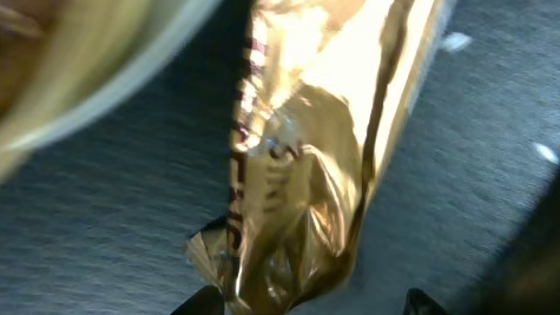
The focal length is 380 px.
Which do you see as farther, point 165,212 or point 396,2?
point 165,212

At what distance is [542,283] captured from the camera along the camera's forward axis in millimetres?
105

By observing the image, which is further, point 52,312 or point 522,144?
point 52,312

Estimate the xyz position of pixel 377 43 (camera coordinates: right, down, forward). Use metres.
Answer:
(0.023, -0.027, 0.089)

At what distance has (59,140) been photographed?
0.105m

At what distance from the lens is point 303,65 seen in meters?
0.090

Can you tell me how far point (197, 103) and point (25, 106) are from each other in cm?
4.3

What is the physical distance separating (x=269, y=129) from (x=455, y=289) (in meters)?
0.077

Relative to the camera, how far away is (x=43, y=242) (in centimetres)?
11.3

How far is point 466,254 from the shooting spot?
109 millimetres

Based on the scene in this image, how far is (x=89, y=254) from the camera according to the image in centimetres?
11.4

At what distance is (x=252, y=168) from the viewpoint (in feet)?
0.308

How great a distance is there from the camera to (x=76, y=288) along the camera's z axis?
0.117 metres

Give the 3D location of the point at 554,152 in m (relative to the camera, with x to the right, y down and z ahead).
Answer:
(0.076, -0.001, 0.099)

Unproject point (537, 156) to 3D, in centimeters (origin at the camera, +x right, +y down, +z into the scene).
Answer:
(7.1, 0.0, 10.0)

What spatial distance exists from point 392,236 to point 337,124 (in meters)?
0.039

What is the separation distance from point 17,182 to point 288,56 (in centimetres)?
8.1

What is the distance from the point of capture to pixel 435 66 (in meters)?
0.095

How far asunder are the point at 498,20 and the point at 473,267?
0.230 ft

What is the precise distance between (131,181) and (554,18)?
0.118 metres
